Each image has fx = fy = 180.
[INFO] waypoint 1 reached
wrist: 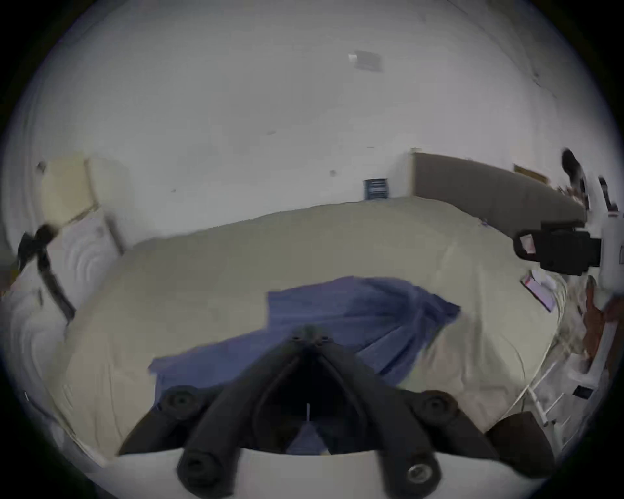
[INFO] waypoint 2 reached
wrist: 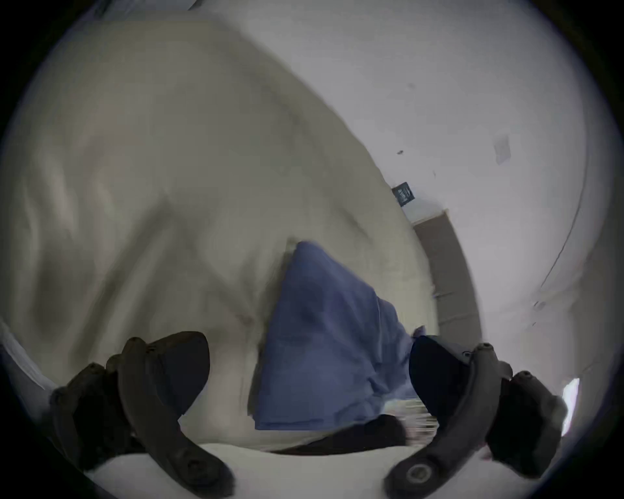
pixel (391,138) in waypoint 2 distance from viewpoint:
35 in
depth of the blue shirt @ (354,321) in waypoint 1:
13 in
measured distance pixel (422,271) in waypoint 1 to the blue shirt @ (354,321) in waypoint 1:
10 in
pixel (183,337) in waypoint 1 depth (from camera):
12 in
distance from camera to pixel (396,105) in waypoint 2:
29 in
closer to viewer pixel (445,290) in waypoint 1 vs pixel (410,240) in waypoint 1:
pixel (445,290) in waypoint 1
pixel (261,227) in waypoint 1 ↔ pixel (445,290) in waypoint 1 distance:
30 in
